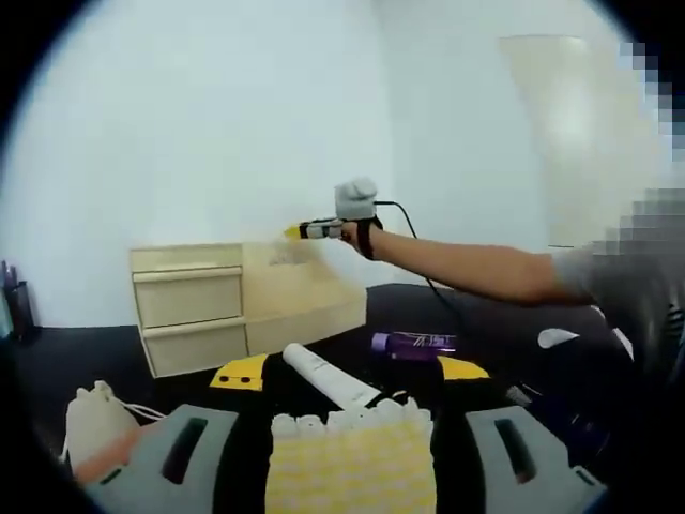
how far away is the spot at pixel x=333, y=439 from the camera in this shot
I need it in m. Around 0.113 m.
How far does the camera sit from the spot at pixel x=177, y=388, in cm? Roughly 15.6 cm from the viewpoint.
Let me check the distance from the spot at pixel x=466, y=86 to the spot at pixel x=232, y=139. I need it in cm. Estimated: 73.3 cm.
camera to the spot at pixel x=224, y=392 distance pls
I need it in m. That's 0.068 m.
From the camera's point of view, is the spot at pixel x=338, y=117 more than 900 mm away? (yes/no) no
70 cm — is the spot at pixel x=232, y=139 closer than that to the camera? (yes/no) yes
